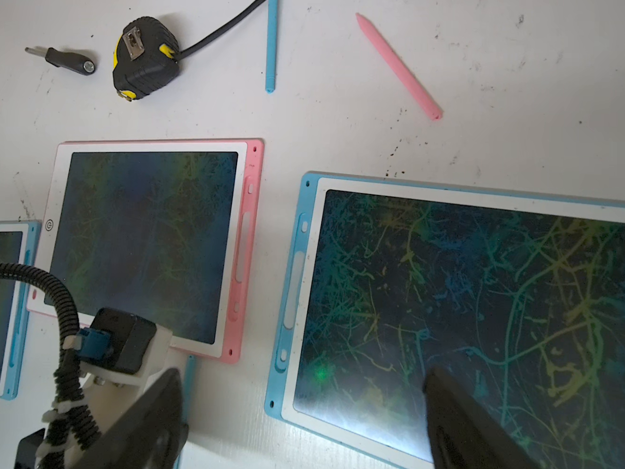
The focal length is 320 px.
Query: What is the remaining forward travel for the fingers to reach the loose blue stylus?
Result: 0.283 m.
Query: Please tell me how far I should go up or down in the end effector's frame to center on the loose blue stylus.
Result: 0.094 m up.
Query: How far must I translate sideways so my jaws align with the loose blue stylus?
Result: 0.028 m left.
